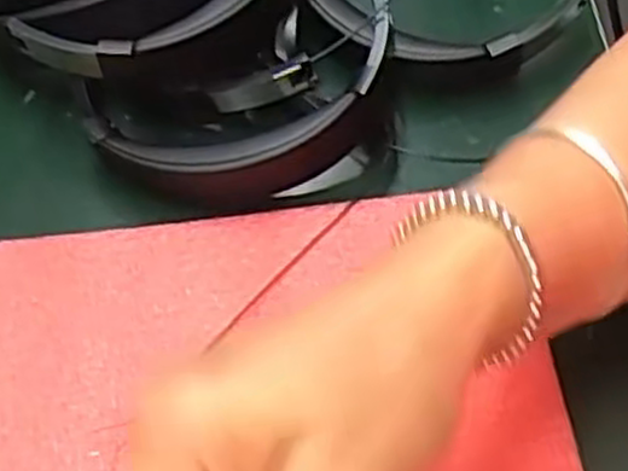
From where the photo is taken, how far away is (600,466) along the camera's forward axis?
315 millimetres

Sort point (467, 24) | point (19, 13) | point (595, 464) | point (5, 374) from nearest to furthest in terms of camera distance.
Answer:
point (595, 464) → point (5, 374) → point (19, 13) → point (467, 24)

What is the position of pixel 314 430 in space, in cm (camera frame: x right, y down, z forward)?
(0.0, 4.2, 20.1)

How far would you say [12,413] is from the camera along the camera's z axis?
0.339m

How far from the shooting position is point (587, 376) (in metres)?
0.322

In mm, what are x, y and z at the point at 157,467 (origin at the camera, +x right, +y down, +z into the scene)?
(-34, 50, 199)

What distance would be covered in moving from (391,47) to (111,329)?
176 mm

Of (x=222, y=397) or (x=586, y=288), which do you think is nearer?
(x=222, y=397)

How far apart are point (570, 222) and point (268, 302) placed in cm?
13.6

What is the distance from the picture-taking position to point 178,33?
0.376 m

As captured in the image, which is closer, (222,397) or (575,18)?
(222,397)

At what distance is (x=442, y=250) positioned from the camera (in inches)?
9.63

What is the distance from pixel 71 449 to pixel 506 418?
0.154 meters

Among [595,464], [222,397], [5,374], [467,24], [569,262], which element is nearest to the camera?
[222,397]

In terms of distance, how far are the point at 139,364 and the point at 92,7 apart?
0.154 m

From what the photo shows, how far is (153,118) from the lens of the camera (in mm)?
420

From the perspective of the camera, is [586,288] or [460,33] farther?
[460,33]

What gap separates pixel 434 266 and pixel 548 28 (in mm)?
219

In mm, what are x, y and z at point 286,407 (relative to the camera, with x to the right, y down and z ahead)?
(-6, 38, 203)

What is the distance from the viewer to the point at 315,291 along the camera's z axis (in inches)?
14.30

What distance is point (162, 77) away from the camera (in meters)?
0.391

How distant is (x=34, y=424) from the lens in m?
0.336
